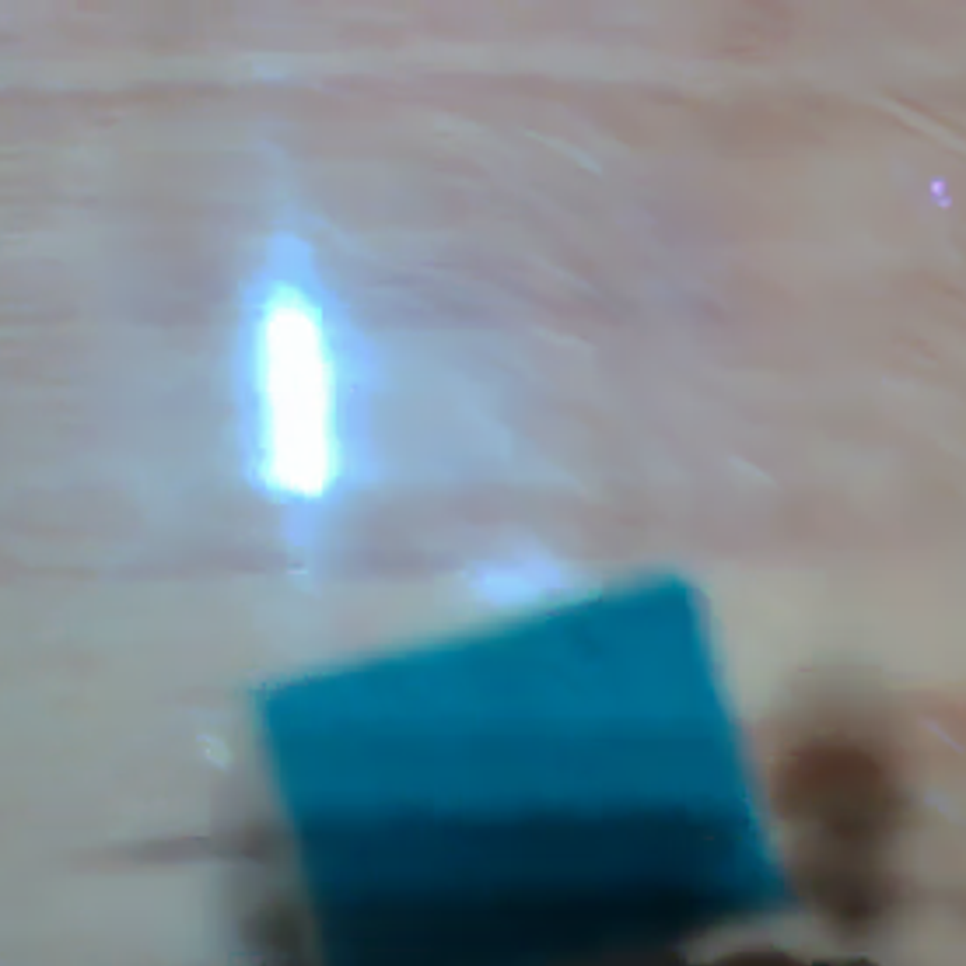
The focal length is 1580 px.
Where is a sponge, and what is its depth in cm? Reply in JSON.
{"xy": [505, 764], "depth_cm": 32.2}
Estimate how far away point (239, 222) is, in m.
0.338
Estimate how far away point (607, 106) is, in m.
0.342
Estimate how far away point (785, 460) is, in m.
0.345
